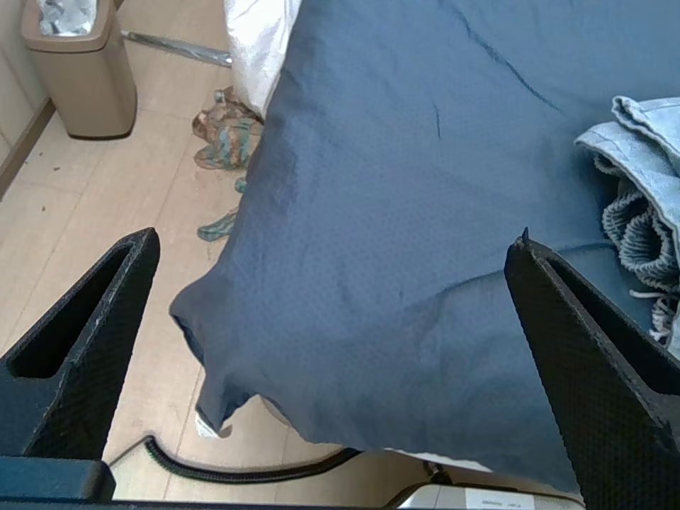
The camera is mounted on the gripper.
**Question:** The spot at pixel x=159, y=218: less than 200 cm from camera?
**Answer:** Yes.

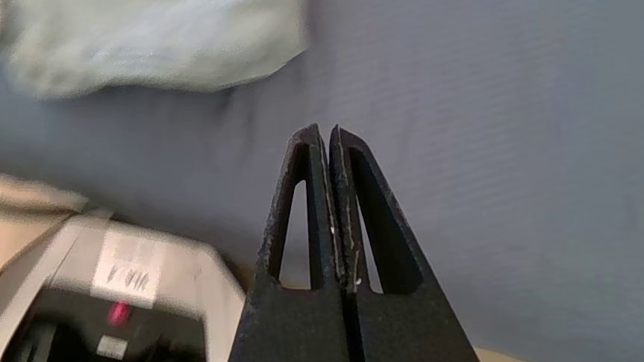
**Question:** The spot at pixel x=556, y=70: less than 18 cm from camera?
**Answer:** No.

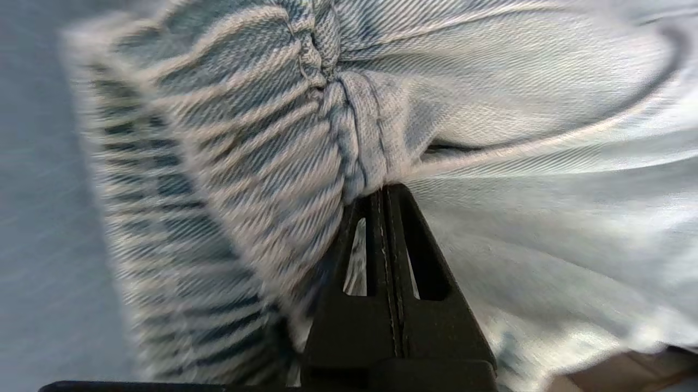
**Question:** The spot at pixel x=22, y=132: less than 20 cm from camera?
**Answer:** Yes.

